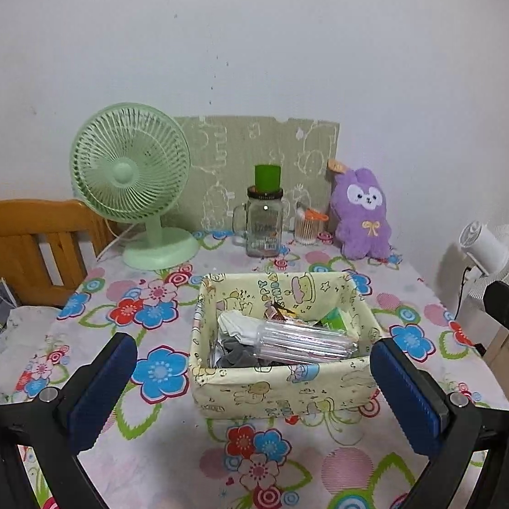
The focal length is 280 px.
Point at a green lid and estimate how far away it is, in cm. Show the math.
Location: (265, 174)
Opposite edges: (267, 164), (267, 192)
Apparent span = 192 - 164 = 28 px
True span ≈ 5.4 cm
Distance = focal length * true span / apparent span = 280 * 5.4 / 28 = 54.0 cm
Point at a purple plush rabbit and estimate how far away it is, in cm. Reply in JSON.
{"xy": [357, 201], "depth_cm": 58.7}
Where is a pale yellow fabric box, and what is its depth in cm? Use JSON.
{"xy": [260, 392], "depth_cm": 23.7}
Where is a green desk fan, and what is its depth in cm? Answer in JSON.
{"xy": [131, 161], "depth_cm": 39.4}
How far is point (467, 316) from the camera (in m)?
0.969
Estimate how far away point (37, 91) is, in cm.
48.0
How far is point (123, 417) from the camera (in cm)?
26.4
